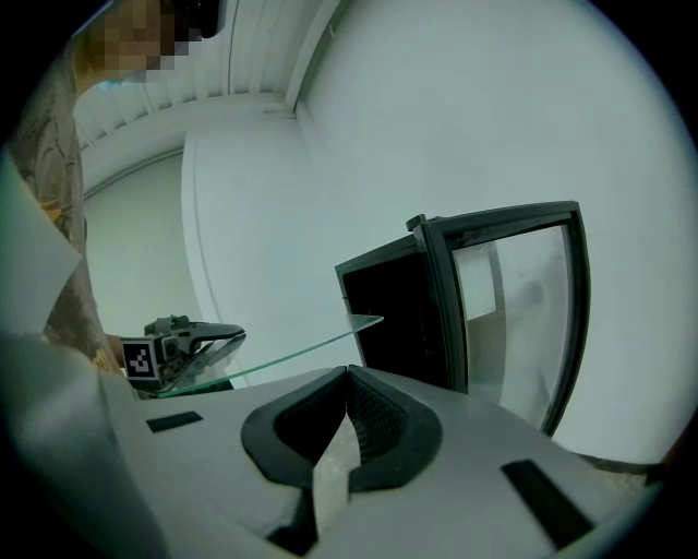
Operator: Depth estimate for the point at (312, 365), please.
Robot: 106.6 cm
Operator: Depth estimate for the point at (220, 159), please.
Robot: 86.8 cm
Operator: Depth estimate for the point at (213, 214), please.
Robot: 85.2 cm
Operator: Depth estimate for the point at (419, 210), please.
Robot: 61.0 cm
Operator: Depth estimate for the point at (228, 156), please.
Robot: 89.2 cm
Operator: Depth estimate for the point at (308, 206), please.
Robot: 112.3 cm
